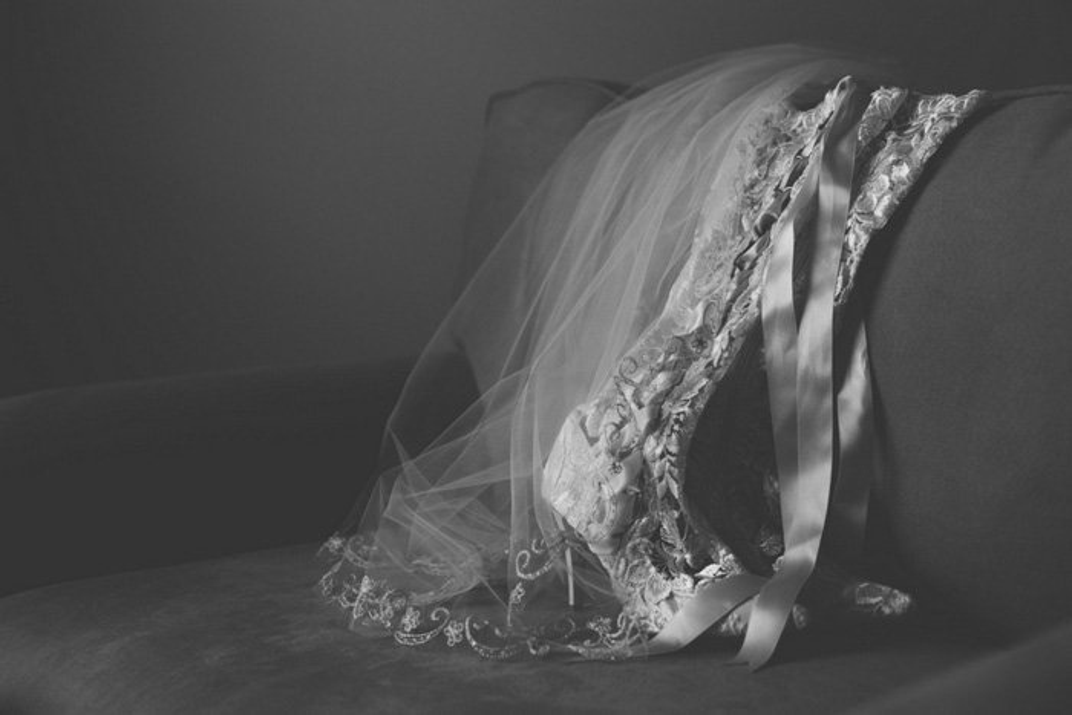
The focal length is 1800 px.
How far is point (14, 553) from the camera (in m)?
1.61
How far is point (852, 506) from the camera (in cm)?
136.5
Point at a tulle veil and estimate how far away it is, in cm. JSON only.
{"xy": [553, 359], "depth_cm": 152.8}
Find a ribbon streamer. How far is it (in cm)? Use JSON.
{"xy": [806, 372], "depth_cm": 138.1}
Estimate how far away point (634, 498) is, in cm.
139.9
